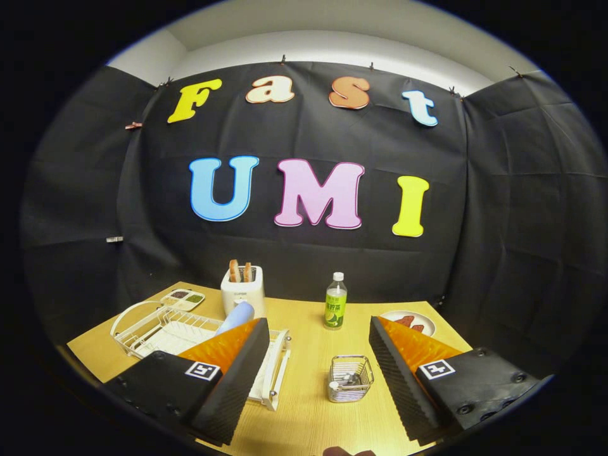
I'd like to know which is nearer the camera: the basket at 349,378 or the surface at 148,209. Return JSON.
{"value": "basket at 349,378"}
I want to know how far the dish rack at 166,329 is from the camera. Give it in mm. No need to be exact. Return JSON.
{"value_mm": 440}
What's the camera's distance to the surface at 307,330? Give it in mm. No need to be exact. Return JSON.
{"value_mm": 554}
